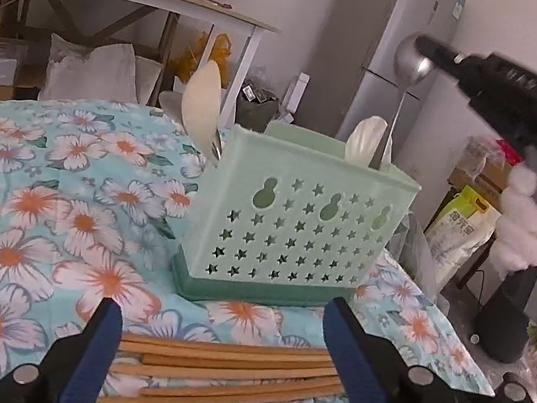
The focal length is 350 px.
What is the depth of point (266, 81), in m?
2.265
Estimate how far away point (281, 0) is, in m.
1.956
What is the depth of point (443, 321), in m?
0.369
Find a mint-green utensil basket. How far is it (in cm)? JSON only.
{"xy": [286, 223], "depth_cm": 25.8}
